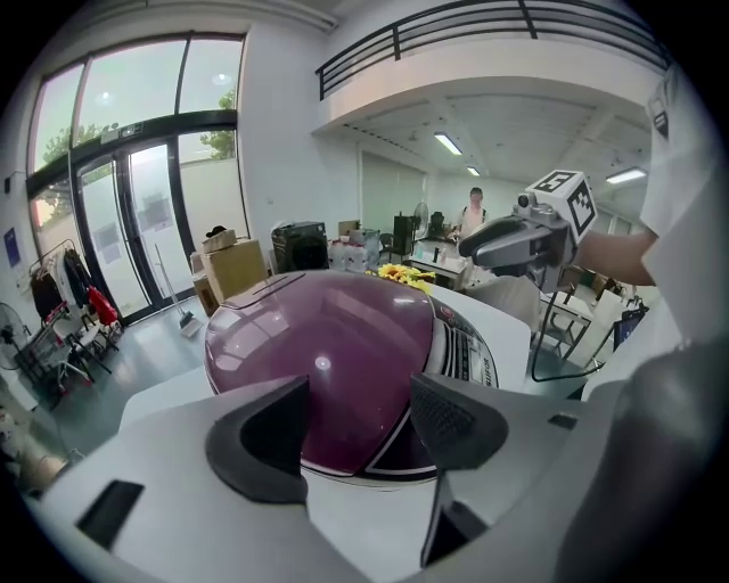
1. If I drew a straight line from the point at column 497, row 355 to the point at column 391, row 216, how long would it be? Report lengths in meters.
roughly 4.91 m
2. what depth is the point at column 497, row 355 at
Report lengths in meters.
roughly 0.36 m
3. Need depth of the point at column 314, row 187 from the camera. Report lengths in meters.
roughly 2.81 m
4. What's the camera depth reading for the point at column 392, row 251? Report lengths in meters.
roughly 4.31 m
